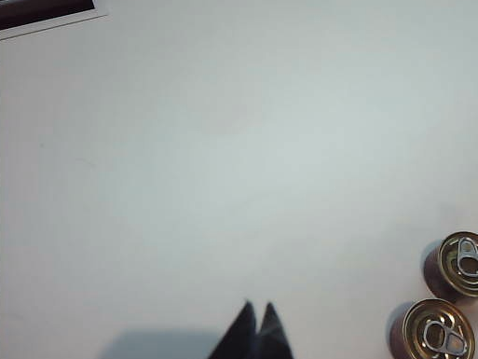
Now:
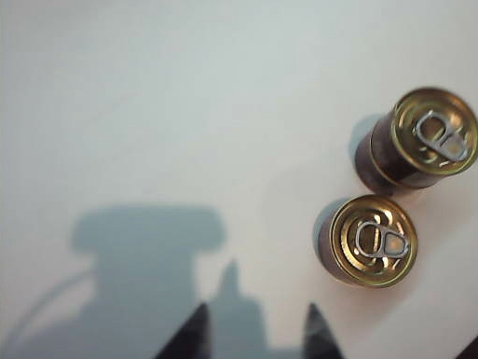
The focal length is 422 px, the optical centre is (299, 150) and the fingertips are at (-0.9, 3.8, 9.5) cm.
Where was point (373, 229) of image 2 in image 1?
[439, 327]
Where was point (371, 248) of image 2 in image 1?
[436, 343]
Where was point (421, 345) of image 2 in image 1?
out of view
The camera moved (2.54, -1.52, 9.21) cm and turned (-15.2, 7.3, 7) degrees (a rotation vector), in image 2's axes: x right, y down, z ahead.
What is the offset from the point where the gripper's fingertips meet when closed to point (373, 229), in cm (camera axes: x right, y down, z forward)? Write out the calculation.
Match in image 1: (439, 327)
Lens distortion: small
With the camera's turn undone = (439, 327) rotated by (15.2, -7.3, -7) degrees = (386, 189)
Parallax in y = 189 - 229 = -40 px
Pixels from centre = 189 - 150 = 39 px
Depth = (focal length · move down - pixels from centre · move ahead) / parallax = (422 · (-1.52) - 39 · 9.21) / (-40) = (-641.44 - 359.19) / (-40) = -1000.63 / (-40) = 25.0 cm
Right of the camera = (x - centre x) · depth / focal length = (373 - 299) · 25.0 / 422 = 4.4 cm
Down from the camera = (y - centre y) · depth / focal length = (229 - 150) · 25.0 / 422 = 4.7 cm
From the fingertips = (right, down, depth) - fingertips = (4.4, 4.7, 25.0) - (-0.9, 3.8, 9.5) = (5.3, 0.9, 15.5) cm
Would closing now pinch that exact spot? no
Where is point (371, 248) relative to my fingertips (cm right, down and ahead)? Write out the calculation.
Match in image 1: (436, 343)
Lens distortion: small
With the camera's turn undone = (436, 343) rotated by (15.2, -7.3, -7) degrees = (384, 203)
Parallax in y = 203 - 248 = -45 px
Pixels from centre = 203 - 150 = 53 px
Depth = (focal length · move down - pixels from centre · move ahead) / parallax = (422 · (-1.52) - 53 · 9.21) / (-45) = (-641.44 - 488.13) / (-45) = -1129.57 / (-45) = 25.1 cm
Right of the camera = (x - centre x) · depth / focal length = (371 - 299) · 25.1 / 422 = 4.3 cm
Down from the camera = (y - centre y) · depth / focal length = (248 - 150) · 25.1 / 422 = 5.8 cm
From the fingertips = (right, down, depth) - fingertips = (4.3, 5.8, 25.1) - (-0.9, 3.8, 9.5) = (5.2, 2.0, 15.6) cm
Would closing now pinch that exact spot? no
